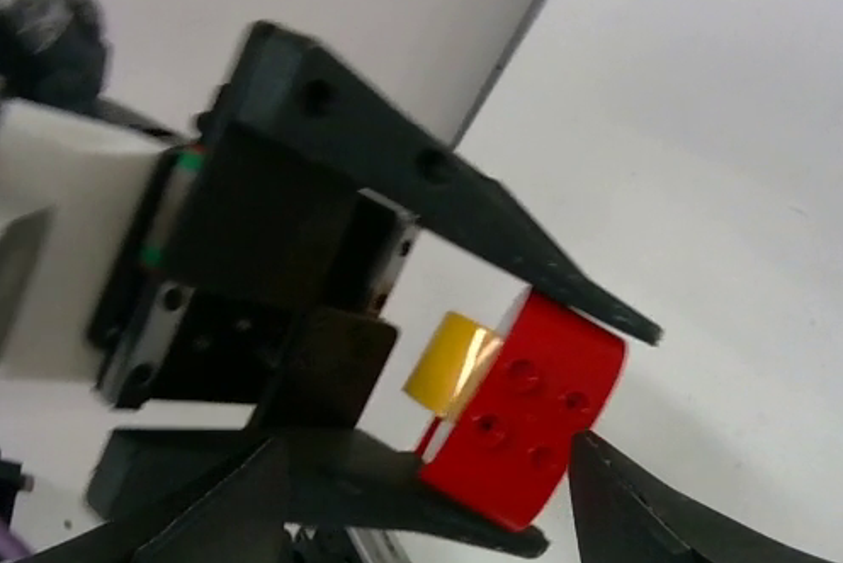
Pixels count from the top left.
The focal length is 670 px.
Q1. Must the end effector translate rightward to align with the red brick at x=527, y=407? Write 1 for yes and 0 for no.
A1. 1

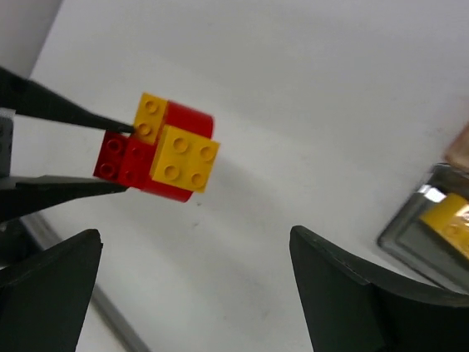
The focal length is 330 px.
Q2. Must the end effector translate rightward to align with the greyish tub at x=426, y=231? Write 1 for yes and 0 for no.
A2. 1

